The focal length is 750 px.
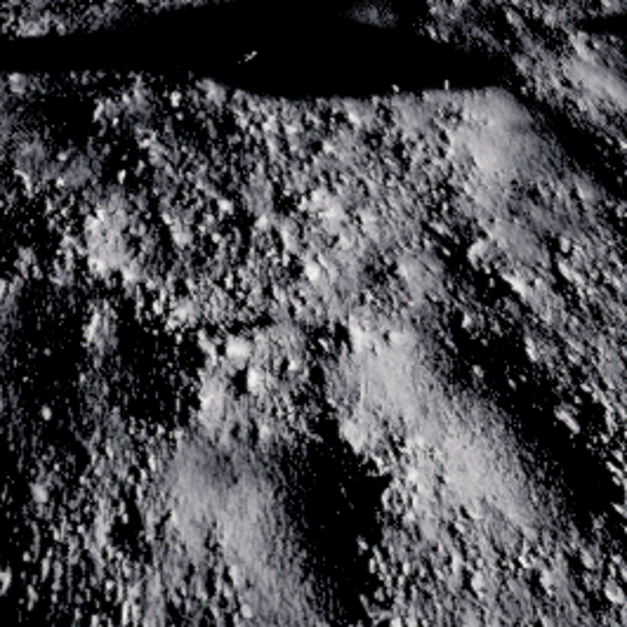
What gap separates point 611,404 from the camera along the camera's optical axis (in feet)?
11.5

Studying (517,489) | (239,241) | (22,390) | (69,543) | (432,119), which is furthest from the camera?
(432,119)

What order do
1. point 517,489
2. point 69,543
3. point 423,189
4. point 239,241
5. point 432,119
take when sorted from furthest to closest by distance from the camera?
point 432,119
point 423,189
point 239,241
point 517,489
point 69,543

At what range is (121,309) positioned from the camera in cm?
316

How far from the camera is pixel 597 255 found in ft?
13.5

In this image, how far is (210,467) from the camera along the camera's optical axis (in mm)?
2884

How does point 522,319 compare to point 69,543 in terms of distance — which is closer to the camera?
point 69,543

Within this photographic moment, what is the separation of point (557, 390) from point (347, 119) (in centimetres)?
190

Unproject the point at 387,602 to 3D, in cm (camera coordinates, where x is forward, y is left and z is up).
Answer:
(276, -25, -96)

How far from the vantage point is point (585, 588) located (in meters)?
2.97

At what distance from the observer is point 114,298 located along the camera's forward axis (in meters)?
3.19

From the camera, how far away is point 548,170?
4.47 m

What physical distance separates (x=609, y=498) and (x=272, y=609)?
57.5 inches

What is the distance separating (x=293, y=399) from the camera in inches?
123

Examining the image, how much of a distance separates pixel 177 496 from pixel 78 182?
159cm

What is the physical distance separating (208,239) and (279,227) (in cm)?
37

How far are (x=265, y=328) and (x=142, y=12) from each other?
275 centimetres

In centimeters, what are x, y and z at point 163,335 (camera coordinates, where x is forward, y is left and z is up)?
(314, 62, -8)

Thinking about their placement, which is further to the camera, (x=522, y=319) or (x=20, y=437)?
(x=522, y=319)

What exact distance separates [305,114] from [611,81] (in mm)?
2491

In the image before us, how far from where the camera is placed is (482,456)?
3.19 m

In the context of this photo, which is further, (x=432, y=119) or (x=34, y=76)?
(x=432, y=119)

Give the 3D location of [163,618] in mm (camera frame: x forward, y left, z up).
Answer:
(2586, 489, -962)
